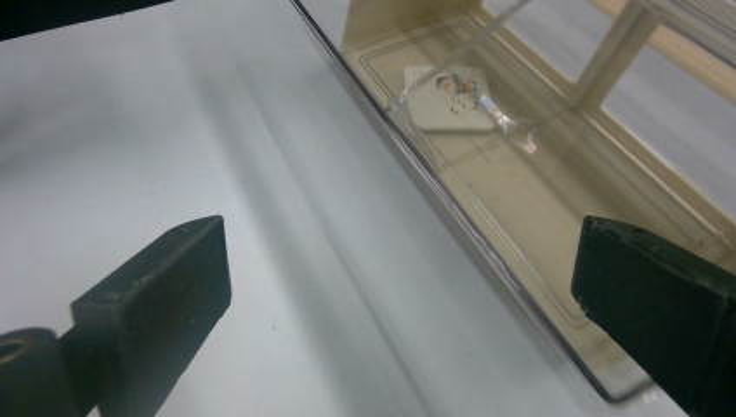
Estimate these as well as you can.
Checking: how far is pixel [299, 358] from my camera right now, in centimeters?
17.9
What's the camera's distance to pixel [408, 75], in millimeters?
275
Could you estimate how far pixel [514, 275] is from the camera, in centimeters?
20.0
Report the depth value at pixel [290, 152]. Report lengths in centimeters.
24.3
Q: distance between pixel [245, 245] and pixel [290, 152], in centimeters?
6.9
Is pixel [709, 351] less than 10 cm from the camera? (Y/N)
Y
